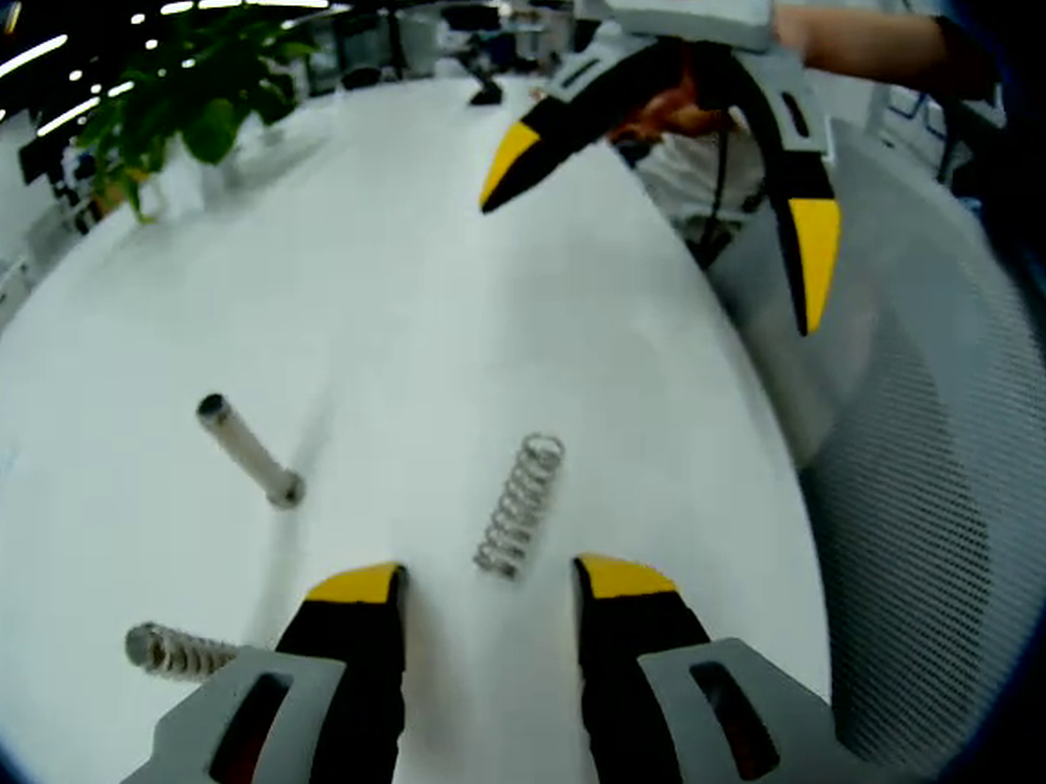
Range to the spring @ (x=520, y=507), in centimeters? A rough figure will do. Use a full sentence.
The spring @ (x=520, y=507) has a depth from the camera of 13 centimeters.

